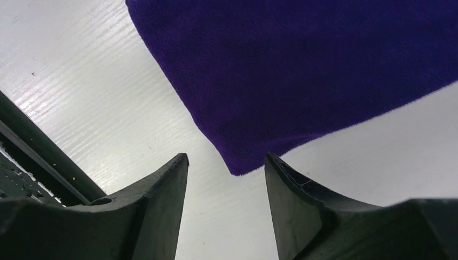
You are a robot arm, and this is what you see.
Q: Is the purple towel at pixel [285, 70] on the gripper's line, within 2 centimeters? True or false?
A: false
Q: How deep is the purple towel at pixel [285, 70] relative to the fingertips, in the gripper's pointing direction?
A: approx. 5.3 centimeters
